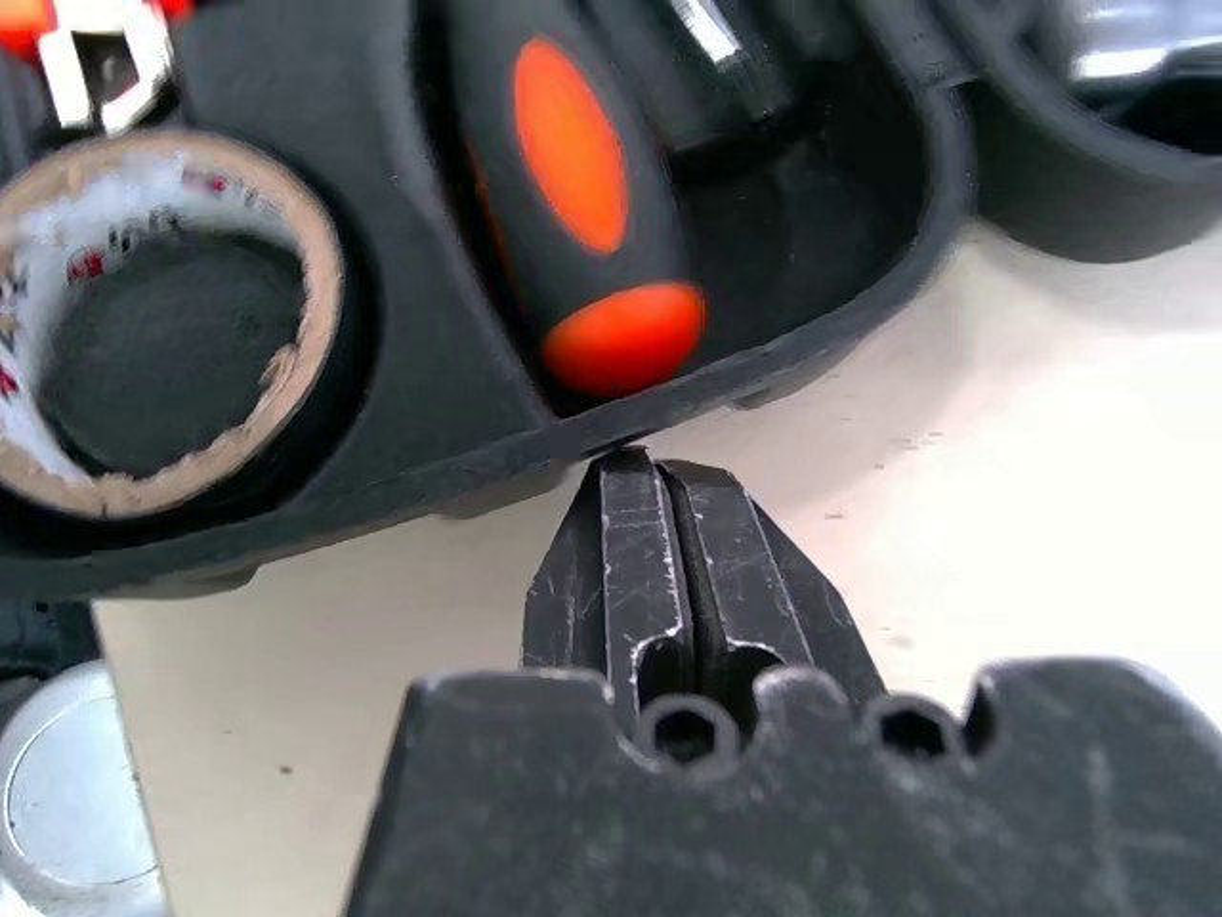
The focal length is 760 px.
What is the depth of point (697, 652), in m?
0.065
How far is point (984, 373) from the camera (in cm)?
12.3
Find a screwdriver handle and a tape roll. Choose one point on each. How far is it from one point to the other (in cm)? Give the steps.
Screwdriver handle: pixel (569, 170), depth ≈ 9.7 cm
Tape roll: pixel (100, 199), depth ≈ 10.5 cm
Offset in the image plane ≈ 6.6 cm
Depth offset = 10.5 - 9.7 = 0.8 cm
Total distance = √(offset in the image plane² + depth offset²) = √(6.6² + 0.8²) = 6.6 cm
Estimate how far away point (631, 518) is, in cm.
7.8
